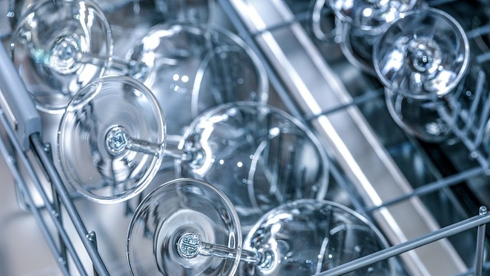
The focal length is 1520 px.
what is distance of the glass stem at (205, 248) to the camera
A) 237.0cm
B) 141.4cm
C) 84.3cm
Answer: C
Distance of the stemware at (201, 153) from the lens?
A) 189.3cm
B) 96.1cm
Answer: B
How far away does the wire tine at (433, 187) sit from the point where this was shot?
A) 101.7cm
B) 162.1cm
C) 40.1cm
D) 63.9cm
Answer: A
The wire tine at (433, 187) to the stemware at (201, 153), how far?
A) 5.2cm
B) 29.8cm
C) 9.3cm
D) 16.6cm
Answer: D
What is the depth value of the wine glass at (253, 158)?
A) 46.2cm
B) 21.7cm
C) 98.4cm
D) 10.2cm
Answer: C
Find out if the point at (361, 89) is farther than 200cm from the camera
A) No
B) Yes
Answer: A
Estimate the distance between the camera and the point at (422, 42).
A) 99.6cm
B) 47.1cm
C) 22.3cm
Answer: A
